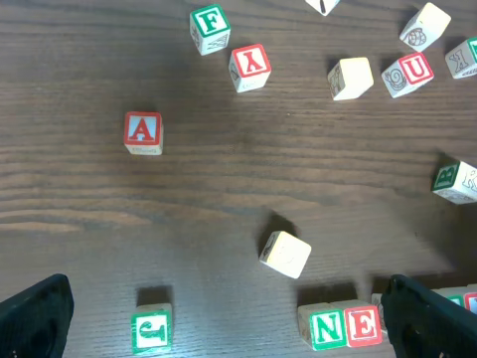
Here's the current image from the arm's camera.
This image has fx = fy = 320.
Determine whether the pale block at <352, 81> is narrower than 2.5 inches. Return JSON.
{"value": true}
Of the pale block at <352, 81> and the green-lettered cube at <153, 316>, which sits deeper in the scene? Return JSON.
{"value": "pale block"}
